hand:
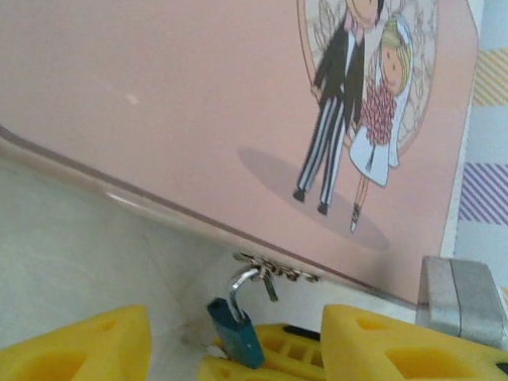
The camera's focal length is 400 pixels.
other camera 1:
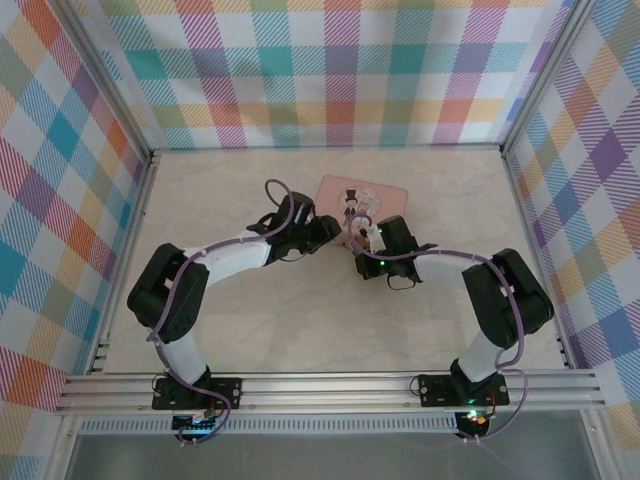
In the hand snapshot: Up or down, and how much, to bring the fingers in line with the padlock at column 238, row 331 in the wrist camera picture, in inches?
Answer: Estimate: 2 inches down.
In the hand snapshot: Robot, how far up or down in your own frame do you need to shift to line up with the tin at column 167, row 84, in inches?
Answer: 2 inches up.
